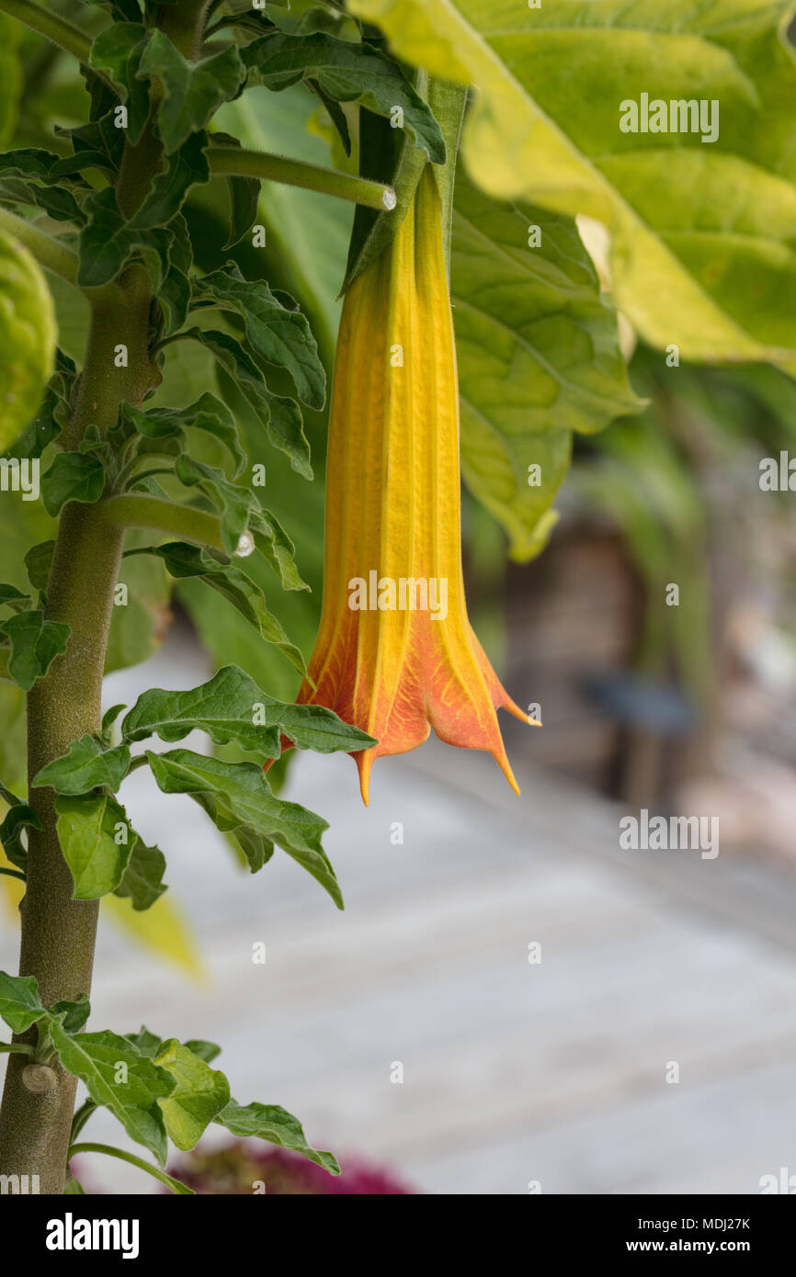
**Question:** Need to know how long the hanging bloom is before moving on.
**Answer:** 0.168 m

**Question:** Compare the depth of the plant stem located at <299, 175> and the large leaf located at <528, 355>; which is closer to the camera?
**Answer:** the plant stem

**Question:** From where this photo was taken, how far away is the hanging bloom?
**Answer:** 0.536 m

